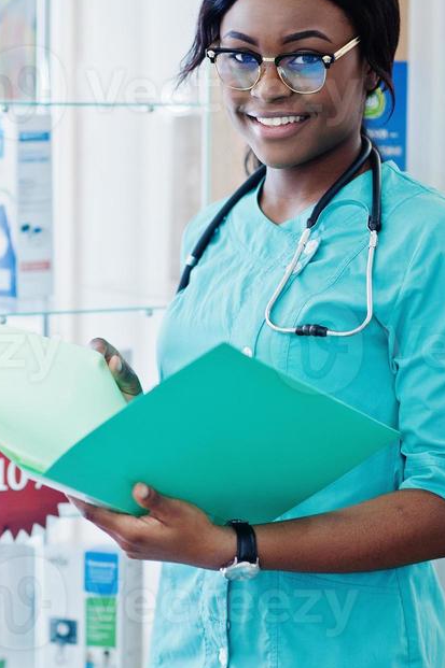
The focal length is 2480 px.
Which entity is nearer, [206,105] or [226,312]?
[226,312]

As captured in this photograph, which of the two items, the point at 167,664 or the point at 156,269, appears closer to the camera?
the point at 167,664

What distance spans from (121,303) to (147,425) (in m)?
2.36

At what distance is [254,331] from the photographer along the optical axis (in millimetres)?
2914

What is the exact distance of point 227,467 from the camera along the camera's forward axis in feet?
8.11

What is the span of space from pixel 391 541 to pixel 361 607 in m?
0.21

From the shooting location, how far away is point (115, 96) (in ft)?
14.6

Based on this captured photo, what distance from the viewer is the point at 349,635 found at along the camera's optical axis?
113 inches

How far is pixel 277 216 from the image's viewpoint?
3147mm

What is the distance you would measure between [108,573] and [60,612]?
121 mm

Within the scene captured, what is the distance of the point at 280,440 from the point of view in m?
2.41

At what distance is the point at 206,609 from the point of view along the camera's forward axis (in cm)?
299

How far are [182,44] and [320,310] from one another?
1.81m

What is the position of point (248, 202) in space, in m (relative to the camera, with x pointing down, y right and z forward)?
(-0.17, 0.03, 3.27)

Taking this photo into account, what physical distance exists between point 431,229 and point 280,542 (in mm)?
385

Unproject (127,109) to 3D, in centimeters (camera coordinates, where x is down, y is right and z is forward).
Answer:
(-41, -17, 458)

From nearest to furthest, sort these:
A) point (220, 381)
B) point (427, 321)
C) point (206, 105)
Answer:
1. point (220, 381)
2. point (427, 321)
3. point (206, 105)

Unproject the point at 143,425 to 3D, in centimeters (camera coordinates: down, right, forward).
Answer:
(8, -7, 228)

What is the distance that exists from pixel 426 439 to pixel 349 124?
451 millimetres

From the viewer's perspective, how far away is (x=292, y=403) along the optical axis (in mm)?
2305

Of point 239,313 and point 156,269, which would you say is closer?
point 239,313

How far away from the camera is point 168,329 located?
126 inches

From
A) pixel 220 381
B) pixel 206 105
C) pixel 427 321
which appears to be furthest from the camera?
pixel 206 105
